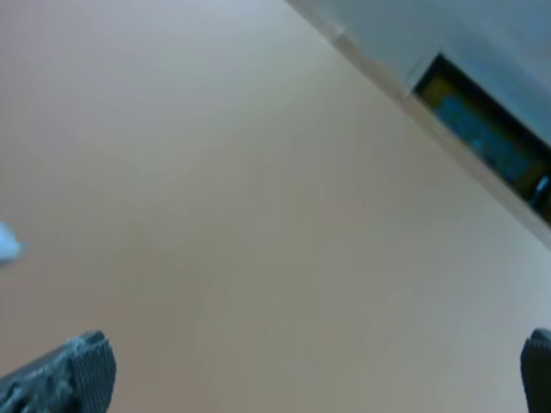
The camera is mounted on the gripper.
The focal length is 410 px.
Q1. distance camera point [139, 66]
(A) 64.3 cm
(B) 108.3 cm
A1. A

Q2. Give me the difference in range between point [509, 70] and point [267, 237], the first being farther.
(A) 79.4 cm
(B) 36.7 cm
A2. A

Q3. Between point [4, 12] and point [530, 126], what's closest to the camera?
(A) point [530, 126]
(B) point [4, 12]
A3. B

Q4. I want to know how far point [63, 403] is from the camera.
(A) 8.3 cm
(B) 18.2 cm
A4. A

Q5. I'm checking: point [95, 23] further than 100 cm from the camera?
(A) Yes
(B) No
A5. B

